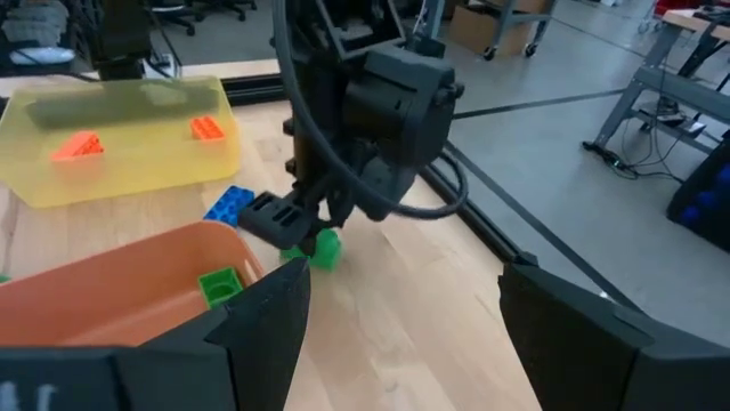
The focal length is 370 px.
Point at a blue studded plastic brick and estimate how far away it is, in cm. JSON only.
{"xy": [236, 198], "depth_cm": 43.6}
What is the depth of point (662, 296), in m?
1.564
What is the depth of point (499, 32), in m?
3.248
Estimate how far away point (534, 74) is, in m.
3.307
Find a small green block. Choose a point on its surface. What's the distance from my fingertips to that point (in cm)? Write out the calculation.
Where the fingertips would meet: at (401, 269), depth ≈ 10.9 cm
Small green block: at (219, 283), depth ≈ 32.8 cm
Ahead = object depth − fingertip depth = 32.8 − 10.9 = 21.9 cm
Right of the fingertips ≈ -14.1 cm
Down from the fingertips ≈ 5.0 cm
Straight-line distance = √(ahead² + right² + down²) = √(21.9² + (-14.1)² + 5.0²) = 26.5 cm
